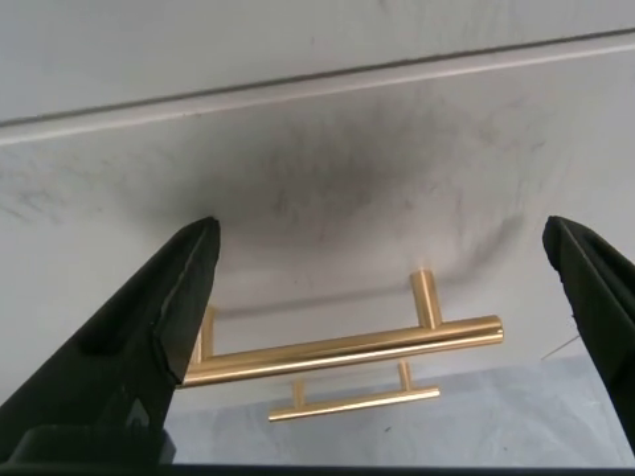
- spatial distance pixel (544, 380) to pixel (463, 397) (centimeters): 10.4
- pixel (467, 431) / pixel (490, 415) distance (centimeters): 3.5
- pixel (463, 397) distance from lens (centimeters): 53.5
- pixel (590, 377)–pixel (517, 451) distance (centimeters): 13.3
- depth of pixel (467, 431) (centimeters): 52.1
